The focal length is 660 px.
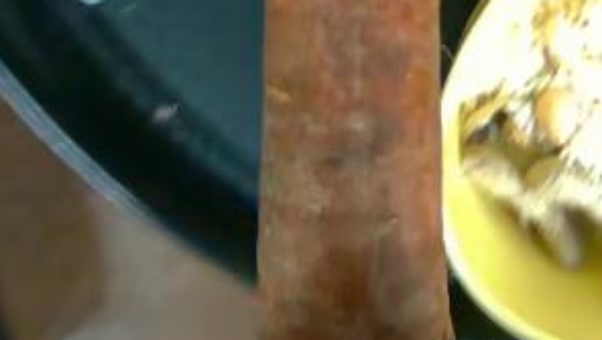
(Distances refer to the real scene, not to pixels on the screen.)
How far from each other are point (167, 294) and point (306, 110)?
0.511 feet

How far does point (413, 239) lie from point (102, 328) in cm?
17.7

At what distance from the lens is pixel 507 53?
0.164m

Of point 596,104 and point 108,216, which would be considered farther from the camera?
point 108,216

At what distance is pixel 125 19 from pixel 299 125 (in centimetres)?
11.3

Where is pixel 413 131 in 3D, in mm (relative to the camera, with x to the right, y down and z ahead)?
(15, -5, 84)

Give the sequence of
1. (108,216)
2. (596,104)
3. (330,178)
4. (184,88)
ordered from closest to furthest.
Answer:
(330,178)
(596,104)
(184,88)
(108,216)

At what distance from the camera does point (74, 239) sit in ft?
0.712

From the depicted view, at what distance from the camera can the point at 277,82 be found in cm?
8.7

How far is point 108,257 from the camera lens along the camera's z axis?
219 millimetres

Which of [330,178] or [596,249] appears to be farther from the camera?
[596,249]

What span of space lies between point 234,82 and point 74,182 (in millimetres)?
61

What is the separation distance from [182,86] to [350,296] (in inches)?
4.80

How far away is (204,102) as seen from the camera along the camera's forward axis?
0.191m

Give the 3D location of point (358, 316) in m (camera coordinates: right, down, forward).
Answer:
(0.007, 0.018, 0.080)

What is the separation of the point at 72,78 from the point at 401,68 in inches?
4.72

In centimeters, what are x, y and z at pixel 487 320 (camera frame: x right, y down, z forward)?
(5.9, 4.8, 20.4)

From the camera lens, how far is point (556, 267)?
0.591 feet

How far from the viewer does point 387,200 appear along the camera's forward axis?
0.082 metres

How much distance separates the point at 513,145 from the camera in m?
0.176

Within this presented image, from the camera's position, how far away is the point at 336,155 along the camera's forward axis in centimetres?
8.2

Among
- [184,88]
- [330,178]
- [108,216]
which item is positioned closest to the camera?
[330,178]

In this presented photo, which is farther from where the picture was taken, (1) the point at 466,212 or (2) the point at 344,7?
(1) the point at 466,212
